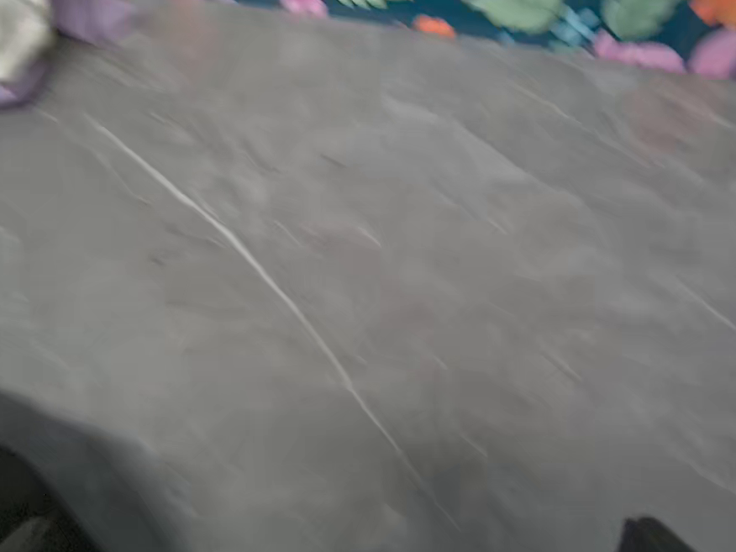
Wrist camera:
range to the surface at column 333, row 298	308 millimeters.
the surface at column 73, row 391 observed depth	264 millimeters.
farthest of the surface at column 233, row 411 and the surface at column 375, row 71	The surface at column 375, row 71.
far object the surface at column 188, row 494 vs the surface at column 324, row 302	The surface at column 324, row 302.
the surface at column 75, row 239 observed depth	314 millimeters.
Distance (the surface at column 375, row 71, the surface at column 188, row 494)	315 millimeters.
